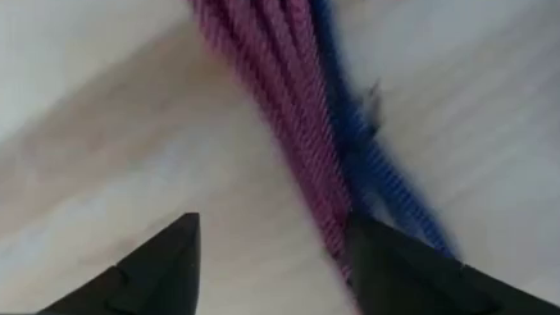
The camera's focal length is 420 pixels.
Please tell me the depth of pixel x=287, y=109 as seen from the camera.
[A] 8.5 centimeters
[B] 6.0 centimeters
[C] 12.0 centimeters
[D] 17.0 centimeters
[C]
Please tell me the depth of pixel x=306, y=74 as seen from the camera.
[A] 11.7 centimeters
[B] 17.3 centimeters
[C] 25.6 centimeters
[A]
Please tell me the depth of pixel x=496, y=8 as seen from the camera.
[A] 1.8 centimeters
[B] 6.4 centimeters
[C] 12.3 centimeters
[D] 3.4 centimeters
[C]
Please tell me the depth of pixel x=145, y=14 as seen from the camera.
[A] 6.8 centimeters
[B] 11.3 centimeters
[B]
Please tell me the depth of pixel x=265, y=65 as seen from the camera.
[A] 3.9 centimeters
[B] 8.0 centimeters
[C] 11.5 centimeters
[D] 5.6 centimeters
[C]
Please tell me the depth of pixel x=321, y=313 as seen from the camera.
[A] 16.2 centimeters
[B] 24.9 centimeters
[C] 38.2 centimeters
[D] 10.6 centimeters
[A]
